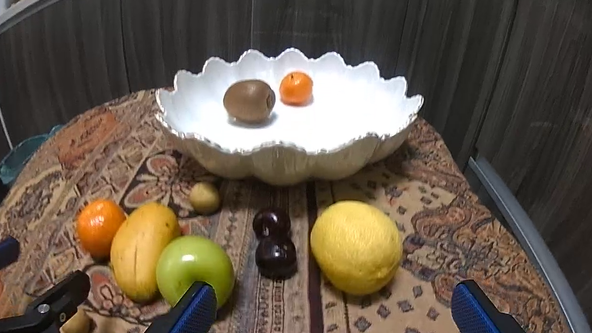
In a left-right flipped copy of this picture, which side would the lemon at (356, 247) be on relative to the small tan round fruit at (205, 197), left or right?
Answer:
left
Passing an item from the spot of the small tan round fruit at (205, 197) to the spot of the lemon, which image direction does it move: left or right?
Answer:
right
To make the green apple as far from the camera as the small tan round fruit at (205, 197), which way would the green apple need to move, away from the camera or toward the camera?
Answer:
away from the camera
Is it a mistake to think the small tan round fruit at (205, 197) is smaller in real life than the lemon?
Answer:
no
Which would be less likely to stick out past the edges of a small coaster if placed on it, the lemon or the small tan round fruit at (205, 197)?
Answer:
the small tan round fruit
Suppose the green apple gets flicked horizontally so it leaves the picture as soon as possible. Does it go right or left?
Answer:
left
